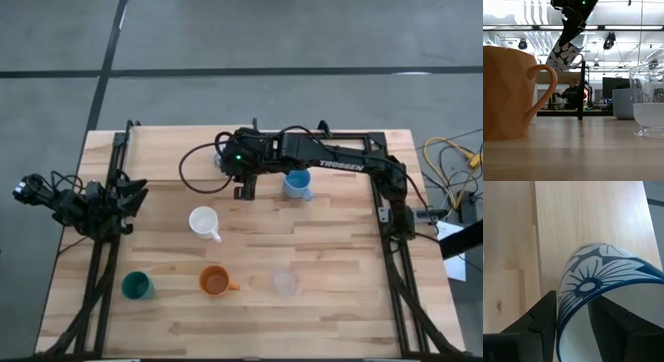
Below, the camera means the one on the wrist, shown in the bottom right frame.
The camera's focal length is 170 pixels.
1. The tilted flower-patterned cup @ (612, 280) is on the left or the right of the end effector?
Horizontally, the tilted flower-patterned cup @ (612, 280) is offset from the gripper to the right.
